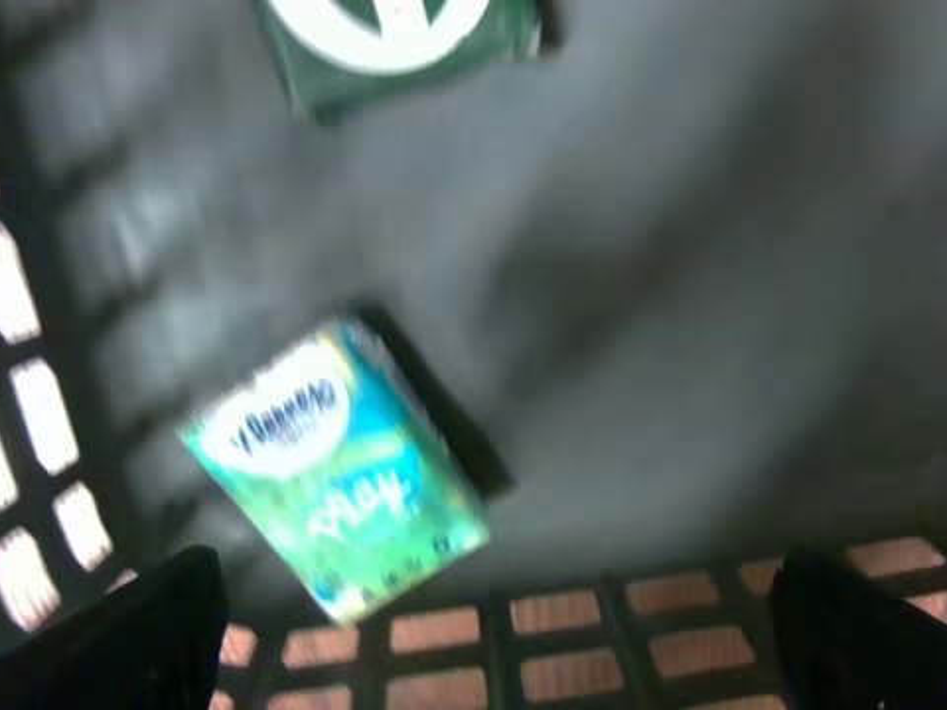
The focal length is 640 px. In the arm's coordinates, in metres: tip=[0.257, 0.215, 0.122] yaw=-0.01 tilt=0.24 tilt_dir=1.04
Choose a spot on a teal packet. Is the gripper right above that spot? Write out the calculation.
Teal packet: pixel (316, 442)
Going straight down, the gripper lands at: (450, 387)
Error right in the picture ≈ -0.036 m
Error up in the picture ≈ -0.006 m
Picture right, in the arm's axes = (cos(yaw), sin(yaw)) = (cos(-0.01), sin(-0.01)) = (1.000, -0.010)
Picture up, in the arm's axes = (-sin(yaw), cos(yaw)) = (0.010, 1.000)
Move = error right * picture right + error up * picture up = -0.036 * (1.000, -0.010) + (-0.006) * (0.010, 1.000) = (-0.036, -0.006) m
Target = tip + move = (0.257, 0.215) + (-0.036, -0.006) = (0.221, 0.209) m
Length of the move = sqrt((-0.036)^2 + (-0.006)^2) = 0.036 m
Lined up (within 0.02 m)? 0.036 >= 0.02, so no
